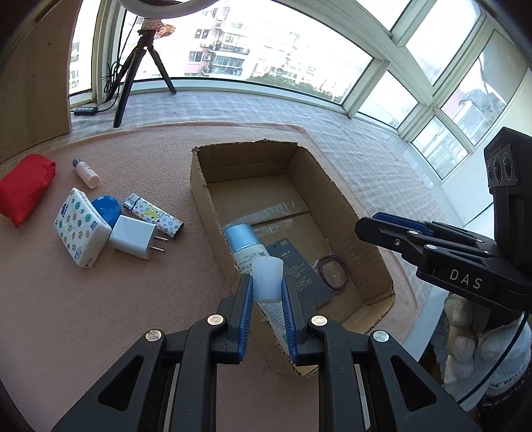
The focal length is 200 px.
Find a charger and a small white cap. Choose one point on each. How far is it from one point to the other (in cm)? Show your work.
Charger: pixel (132, 236), depth ≈ 17.3 cm
Small white cap: pixel (266, 269), depth ≈ 12.3 cm
Gap in the image plane ≈ 13.6 cm
Depth gap = 17.3 - 12.3 = 5.0 cm
Distance = sqrt(gap in the image plane^2 + depth gap^2) = sqrt(13.6^2 + 5.0^2) = 14.5 cm
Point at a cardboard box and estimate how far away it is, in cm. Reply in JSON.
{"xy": [274, 186], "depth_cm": 30.5}
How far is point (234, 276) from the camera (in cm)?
17.2
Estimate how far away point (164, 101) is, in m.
0.355
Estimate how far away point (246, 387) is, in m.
0.155
